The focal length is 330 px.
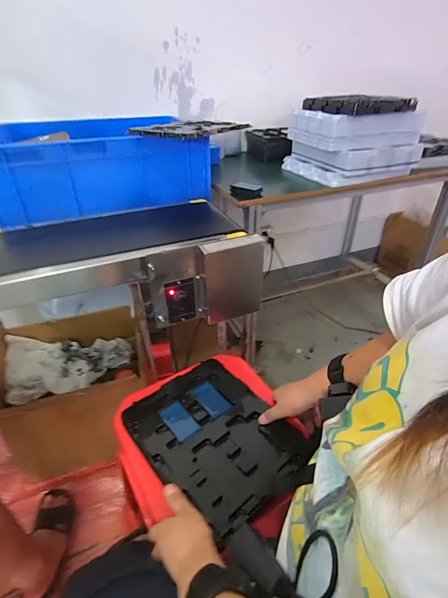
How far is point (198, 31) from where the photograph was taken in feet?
3.533

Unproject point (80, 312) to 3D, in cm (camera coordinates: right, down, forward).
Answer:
(-43.9, 4.0, 100.9)

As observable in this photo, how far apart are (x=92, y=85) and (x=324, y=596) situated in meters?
1.418

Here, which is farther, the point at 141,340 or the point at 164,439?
the point at 141,340

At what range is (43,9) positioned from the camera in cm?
94.9

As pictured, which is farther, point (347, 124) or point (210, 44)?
point (210, 44)

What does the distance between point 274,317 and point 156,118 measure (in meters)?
1.004

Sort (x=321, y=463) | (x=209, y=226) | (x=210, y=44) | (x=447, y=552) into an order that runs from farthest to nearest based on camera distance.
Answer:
1. (x=210, y=44)
2. (x=209, y=226)
3. (x=321, y=463)
4. (x=447, y=552)

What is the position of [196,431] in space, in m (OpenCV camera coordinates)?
(-0.047, 0.225, 0.562)

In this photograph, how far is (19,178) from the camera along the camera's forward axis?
2.531 ft

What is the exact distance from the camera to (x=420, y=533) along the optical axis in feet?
0.493

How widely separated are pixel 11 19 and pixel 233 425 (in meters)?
1.261

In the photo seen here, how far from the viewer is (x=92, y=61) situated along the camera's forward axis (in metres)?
1.090

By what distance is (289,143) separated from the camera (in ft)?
3.842

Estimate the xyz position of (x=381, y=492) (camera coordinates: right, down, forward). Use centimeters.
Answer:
(8.3, 10.2, 17.5)

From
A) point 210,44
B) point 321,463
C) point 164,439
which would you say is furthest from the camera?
point 210,44

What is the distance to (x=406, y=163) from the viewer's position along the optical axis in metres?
1.045

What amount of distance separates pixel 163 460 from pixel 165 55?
47.98 inches

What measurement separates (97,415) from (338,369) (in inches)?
25.76

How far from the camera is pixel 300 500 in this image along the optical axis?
0.350 m

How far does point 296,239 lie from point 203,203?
3.529 feet

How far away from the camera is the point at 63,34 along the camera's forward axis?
3.315 ft

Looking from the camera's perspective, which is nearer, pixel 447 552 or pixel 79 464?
pixel 447 552
